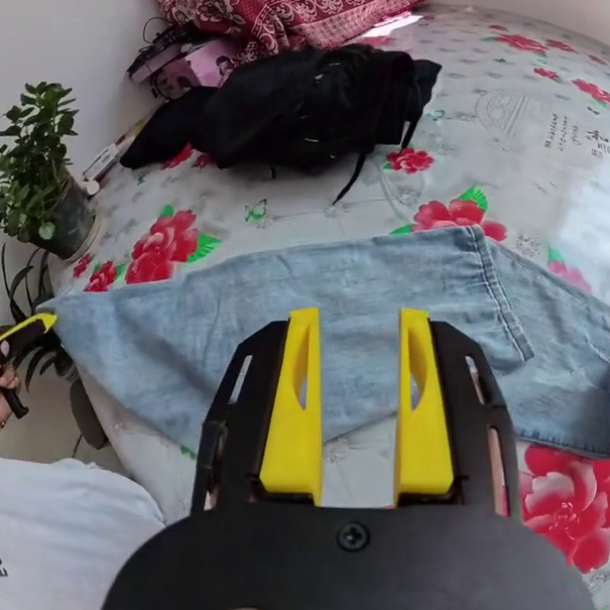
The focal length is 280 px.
Give the depth of the surface at (180, 421) relative to the camera. Measure in centimetres. Format: JSON

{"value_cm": 42.5}

Is the jeans seen at (342, 298) farther from the camera than the surface at (143, 201)? Format: JSON

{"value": false}

camera to the surface at (448, 141) distance pls
Measure in centimetres. Format: JSON

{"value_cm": 51.7}

Which is nearer in depth, the surface at (280, 192) or the surface at (416, 88)? Format: JSON

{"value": "surface at (416, 88)"}

Need to know the nearer one: the surface at (334, 296) or the surface at (108, 218). Format: JSON

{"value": "surface at (334, 296)"}

need distance the jeans seen at (342, 298) to the surface at (416, 88)
Measure in centimetres. Format: JSON

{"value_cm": 42.9}

